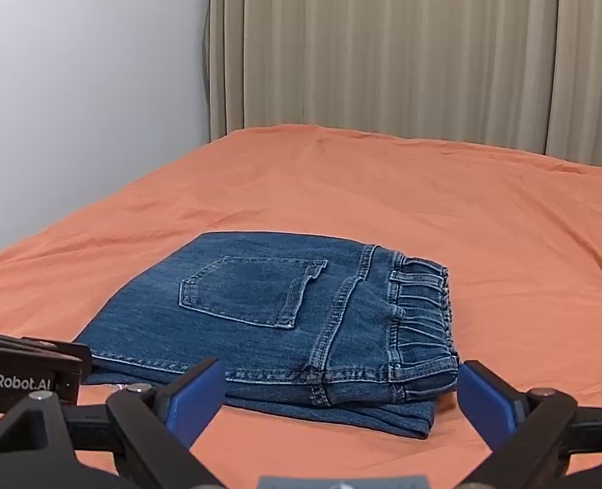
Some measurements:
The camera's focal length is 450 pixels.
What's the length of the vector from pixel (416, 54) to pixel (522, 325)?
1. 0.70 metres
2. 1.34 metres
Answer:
2. 1.34 metres
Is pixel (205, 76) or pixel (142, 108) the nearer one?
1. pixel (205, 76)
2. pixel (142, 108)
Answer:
2. pixel (142, 108)
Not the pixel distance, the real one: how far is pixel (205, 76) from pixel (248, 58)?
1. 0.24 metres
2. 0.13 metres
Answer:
1. 0.24 metres
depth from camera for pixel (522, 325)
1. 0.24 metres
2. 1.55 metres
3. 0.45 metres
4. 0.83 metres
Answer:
3. 0.45 metres
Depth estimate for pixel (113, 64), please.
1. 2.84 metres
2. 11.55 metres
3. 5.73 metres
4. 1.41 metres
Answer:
4. 1.41 metres
